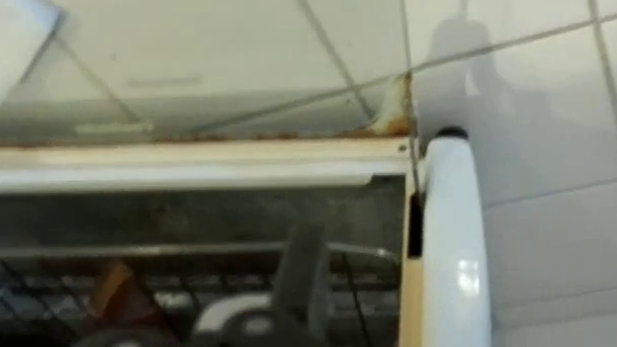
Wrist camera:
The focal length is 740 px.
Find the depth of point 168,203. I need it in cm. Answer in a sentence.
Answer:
From the viewpoint of this photo, point 168,203 is 39.7 cm away.
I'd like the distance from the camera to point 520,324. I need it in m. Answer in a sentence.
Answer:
Point 520,324 has a depth from the camera of 0.544 m.
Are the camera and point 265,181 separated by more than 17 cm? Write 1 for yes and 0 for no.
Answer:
1
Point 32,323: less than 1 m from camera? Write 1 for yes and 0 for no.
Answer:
1
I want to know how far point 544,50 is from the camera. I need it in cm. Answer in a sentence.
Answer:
The estimated depth of point 544,50 from the camera is 32.8 cm.
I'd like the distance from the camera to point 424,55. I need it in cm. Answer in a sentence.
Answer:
Relative to the camera, point 424,55 sits at a depth of 33.8 cm.
